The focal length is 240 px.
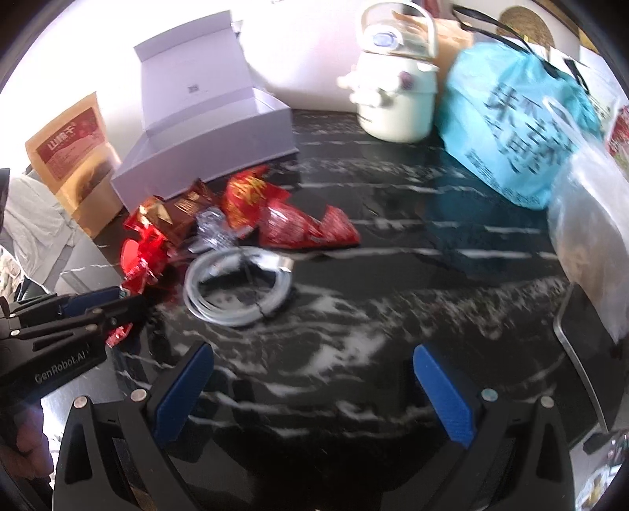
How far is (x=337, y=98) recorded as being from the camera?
0.326 meters

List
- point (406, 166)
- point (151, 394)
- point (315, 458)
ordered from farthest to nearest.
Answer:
point (406, 166)
point (315, 458)
point (151, 394)

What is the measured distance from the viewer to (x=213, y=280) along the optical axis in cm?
16.3

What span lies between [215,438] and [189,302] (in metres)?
0.093

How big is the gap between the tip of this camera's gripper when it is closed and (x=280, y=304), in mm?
33

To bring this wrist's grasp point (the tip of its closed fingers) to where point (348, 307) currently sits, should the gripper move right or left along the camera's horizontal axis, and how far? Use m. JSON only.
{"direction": "right", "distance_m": 0.020}

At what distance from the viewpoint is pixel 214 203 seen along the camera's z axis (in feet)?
0.640

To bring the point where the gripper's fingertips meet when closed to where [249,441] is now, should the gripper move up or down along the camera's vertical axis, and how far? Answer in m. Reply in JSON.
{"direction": "down", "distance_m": 0.052}

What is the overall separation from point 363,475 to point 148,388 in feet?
0.453

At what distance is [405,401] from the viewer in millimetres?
107

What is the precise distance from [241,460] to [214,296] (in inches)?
4.19

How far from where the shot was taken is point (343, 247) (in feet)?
0.558

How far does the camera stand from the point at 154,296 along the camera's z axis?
16.0 centimetres

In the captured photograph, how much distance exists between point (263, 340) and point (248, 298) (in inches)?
1.23

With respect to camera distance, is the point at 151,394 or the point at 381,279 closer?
the point at 151,394

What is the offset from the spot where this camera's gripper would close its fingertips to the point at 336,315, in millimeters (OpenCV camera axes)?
(13, -11, 11)

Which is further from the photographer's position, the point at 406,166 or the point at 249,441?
the point at 406,166

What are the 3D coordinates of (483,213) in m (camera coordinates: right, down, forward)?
(0.160, -0.055, 0.181)

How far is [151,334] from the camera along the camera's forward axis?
14.1 centimetres

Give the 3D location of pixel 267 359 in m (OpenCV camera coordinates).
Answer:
(-0.025, 0.049, 0.128)

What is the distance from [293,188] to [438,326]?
170mm

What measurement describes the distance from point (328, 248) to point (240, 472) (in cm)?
15.4

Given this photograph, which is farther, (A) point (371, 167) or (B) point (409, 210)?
(A) point (371, 167)

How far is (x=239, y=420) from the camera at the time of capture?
10.8 cm

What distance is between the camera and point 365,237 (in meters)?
0.174

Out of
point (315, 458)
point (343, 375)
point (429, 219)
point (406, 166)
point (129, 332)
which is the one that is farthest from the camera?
point (406, 166)

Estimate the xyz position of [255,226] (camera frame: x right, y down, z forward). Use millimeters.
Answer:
(-43, -34, 177)
